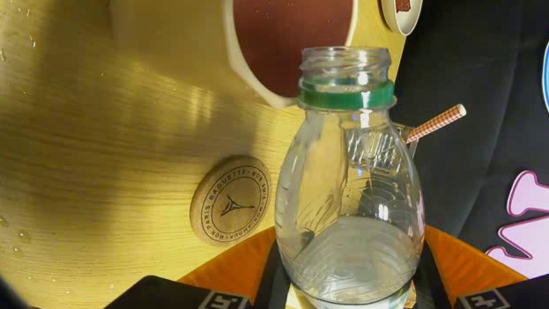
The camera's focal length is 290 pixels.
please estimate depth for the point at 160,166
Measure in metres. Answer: It's about 0.203 m away.
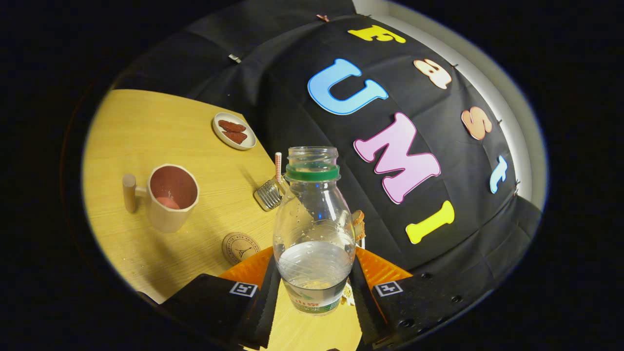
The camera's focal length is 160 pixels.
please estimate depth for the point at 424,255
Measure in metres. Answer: It's about 0.642 m away.
